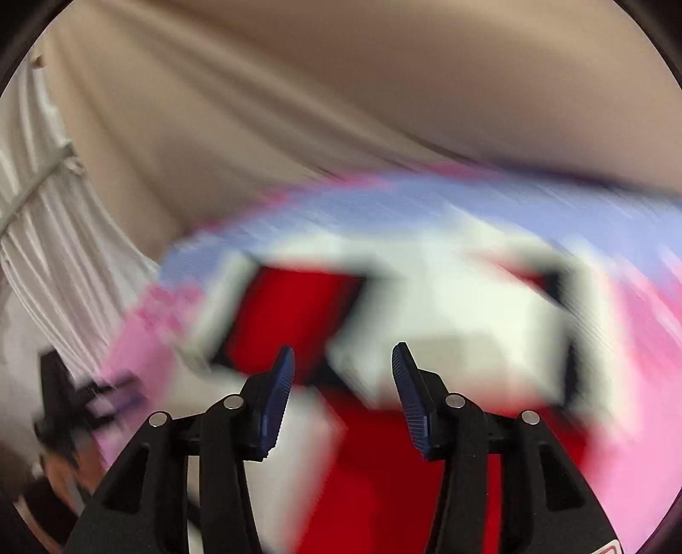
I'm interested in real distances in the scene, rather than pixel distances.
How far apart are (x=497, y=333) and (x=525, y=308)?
1.42 inches

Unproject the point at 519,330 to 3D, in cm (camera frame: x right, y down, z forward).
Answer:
(14.3, 3.9, 17.6)

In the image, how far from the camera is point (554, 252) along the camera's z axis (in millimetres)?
195

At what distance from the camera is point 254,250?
0.34 meters

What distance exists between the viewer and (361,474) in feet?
0.52

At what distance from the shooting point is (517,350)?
0.17 m

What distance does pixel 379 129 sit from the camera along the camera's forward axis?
37.9cm

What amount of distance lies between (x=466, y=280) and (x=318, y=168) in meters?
0.31

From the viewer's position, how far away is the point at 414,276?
0.24 m

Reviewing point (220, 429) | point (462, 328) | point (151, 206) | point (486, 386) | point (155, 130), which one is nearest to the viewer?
point (220, 429)

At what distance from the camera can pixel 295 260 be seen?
0.30 metres

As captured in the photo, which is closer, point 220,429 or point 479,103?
point 220,429

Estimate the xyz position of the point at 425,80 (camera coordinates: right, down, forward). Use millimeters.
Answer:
(117, -283, 276)

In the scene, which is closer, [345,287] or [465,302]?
[465,302]

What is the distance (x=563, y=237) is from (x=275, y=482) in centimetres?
35.6

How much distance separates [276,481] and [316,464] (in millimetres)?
42

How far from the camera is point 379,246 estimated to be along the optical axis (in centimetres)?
27.3

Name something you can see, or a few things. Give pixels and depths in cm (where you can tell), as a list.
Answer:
- bedsheet [640, 341]
- sweater [447, 307]: 21.1 cm
